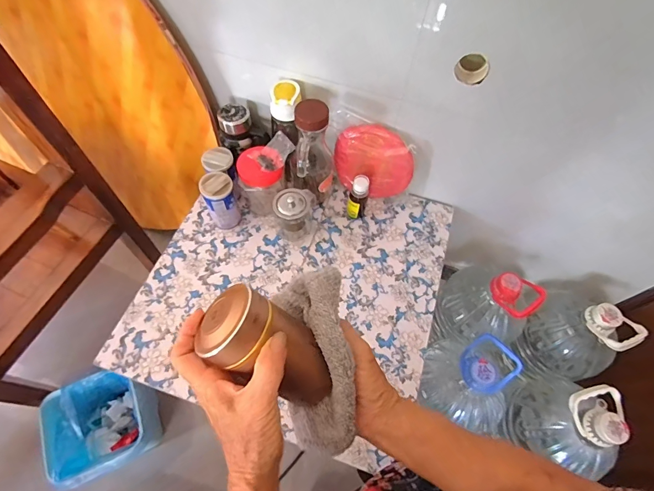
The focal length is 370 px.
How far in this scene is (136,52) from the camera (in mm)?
747

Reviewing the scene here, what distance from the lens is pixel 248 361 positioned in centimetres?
29.2

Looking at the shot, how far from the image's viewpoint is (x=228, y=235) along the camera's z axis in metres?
0.83

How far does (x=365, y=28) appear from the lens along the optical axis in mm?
621

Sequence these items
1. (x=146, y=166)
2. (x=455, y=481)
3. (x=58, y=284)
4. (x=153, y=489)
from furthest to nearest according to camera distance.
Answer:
(x=153, y=489), (x=146, y=166), (x=58, y=284), (x=455, y=481)

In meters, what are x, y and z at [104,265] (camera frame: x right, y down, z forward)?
(-0.899, 0.081, 1.493)

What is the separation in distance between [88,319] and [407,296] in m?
1.12

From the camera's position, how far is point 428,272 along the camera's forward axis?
0.80 meters

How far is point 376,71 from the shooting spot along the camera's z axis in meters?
0.67

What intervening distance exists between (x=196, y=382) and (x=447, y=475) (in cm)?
22.8

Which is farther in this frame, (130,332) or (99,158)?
(99,158)

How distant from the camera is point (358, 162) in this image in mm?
817

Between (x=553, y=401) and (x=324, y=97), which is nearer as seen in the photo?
(x=324, y=97)

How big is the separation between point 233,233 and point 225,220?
0.05 m

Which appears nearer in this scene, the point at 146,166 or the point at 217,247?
the point at 217,247

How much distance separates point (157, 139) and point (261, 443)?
0.89 metres

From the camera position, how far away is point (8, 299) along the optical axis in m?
0.87

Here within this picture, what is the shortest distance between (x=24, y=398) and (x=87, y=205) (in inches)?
19.74

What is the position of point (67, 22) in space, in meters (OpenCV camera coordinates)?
(-0.525, -0.451, 0.749)

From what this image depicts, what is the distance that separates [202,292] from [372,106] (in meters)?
0.51

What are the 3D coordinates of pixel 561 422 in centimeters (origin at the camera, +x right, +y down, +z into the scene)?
(51.8, 39.1, 81.8)

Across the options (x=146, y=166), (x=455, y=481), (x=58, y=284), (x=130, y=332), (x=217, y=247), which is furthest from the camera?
(x=146, y=166)

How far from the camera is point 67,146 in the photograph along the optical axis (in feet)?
2.45
